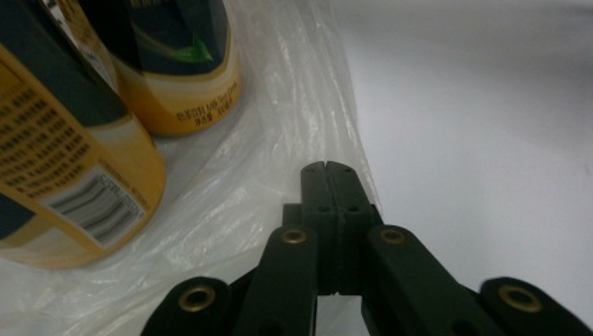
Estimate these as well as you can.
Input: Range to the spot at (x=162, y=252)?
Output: 0.11 m.
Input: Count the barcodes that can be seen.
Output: One barcode can be seen.
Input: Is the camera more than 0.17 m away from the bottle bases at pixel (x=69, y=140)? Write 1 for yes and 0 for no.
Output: 0
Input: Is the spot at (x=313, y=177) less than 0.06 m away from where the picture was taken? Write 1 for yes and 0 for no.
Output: 0
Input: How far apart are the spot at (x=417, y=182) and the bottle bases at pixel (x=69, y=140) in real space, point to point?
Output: 0.12 m.
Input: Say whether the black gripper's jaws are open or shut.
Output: The black gripper's jaws are shut.
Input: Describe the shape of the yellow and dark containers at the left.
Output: They are cylindrical.
